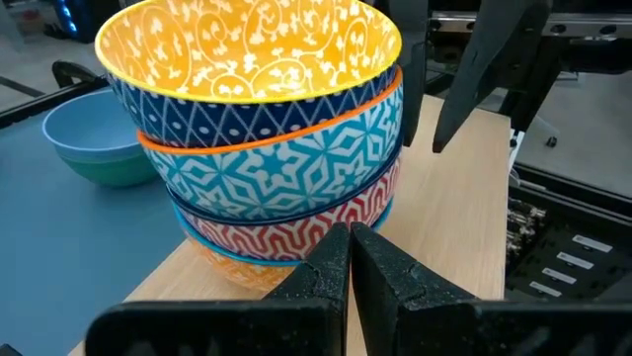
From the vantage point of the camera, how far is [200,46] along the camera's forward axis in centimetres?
15.9

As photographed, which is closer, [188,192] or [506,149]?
[188,192]

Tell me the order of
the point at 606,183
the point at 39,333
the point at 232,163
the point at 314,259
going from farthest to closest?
the point at 606,183 → the point at 39,333 → the point at 232,163 → the point at 314,259

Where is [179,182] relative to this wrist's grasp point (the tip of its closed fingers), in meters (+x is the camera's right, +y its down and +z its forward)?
(-0.060, -0.019, 0.004)

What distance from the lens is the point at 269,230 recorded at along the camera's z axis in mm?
120

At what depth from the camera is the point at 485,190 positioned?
26.5 cm

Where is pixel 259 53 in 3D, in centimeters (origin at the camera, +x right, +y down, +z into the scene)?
(-3.2, -6.8, 17.1)

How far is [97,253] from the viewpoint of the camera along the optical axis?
36.3 cm

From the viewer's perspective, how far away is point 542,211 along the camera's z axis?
0.46m

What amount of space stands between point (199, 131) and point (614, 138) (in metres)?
2.92

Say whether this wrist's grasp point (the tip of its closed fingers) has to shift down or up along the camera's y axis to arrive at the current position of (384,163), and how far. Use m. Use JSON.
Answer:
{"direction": "up", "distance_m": 0.026}

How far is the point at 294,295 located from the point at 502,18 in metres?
0.17

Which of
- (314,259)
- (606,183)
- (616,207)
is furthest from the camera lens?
(606,183)

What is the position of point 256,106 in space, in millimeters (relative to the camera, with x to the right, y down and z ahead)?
(-17, -20, 87)

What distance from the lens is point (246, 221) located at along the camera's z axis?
117mm

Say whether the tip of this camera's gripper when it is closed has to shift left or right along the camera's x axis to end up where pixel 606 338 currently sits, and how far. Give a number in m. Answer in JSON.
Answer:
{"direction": "right", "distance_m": 0.022}

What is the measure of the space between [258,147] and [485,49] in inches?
5.05

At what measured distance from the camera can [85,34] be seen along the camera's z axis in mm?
2722

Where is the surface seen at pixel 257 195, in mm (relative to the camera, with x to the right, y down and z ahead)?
(-21, 5, 108)

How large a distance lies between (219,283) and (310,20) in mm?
151

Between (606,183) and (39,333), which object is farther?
(606,183)

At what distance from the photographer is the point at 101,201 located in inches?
16.66

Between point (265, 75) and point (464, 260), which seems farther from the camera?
point (464, 260)

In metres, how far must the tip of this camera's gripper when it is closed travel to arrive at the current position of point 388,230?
0.12

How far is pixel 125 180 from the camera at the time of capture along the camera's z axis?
0.41 meters

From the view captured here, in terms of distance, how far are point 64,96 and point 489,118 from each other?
705 mm

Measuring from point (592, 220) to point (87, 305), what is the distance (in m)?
0.62
